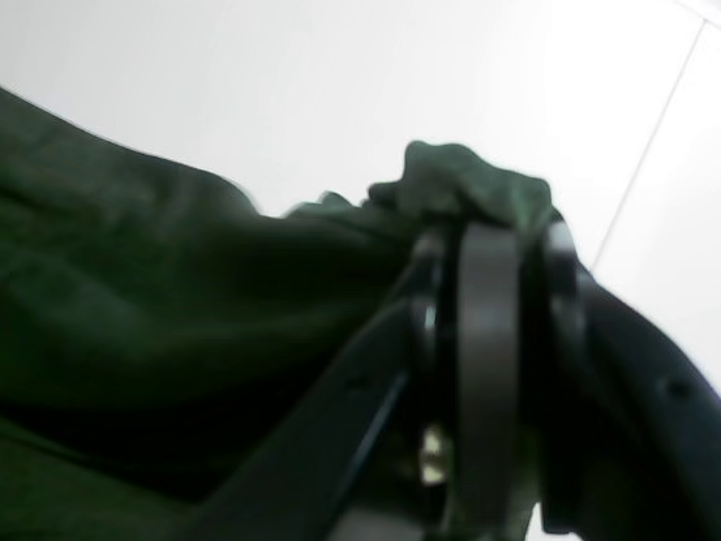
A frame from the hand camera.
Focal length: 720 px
At what distance from the camera does the point at (480, 301) appear?
[A] 4.7 cm [B] 9.8 cm

B

Give me the range from the camera to the point at (286, 524).
[A] 6.5 cm [B] 11.6 cm

A

what is distance of the point at (656, 380) to the camera
[A] 11.3 cm [B] 7.5 cm [C] 4.9 cm [D] 17.1 cm

B

Given the point at (329, 421) and the point at (537, 33), return the one farther from the camera.
[A] the point at (329, 421) [B] the point at (537, 33)

B

Camera-to-point at (348, 138) range?
[A] 59.8 cm [B] 21.3 cm [C] 42.4 cm [D] 30.0 cm

C

Checking: how far is the point at (537, 33) from the point at (480, 301)?
[A] 41.1 cm [B] 22.7 cm

A

depth of the point at (450, 24)
[A] 26.9 cm [B] 15.7 cm [C] 46.0 cm [D] 9.1 cm

C

